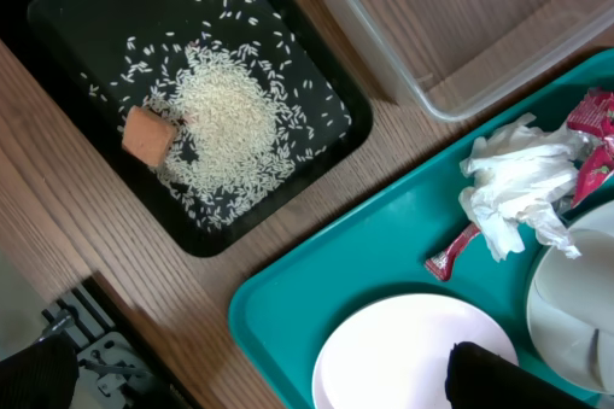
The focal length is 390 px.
Question: Determine if the cup near <592, 285> sits right or left of the white plate near <384, 357> in the picture.
a) left
b) right
Answer: b

Question: To place the cup near <592, 285> at the white plate near <384, 357>, would a person move it down or up in the picture?
a) down
b) up
Answer: a

Question: do the fingertips undershoot the cup near <592, 285> when the gripper goes 30 cm forward?
a) Yes
b) No
Answer: b

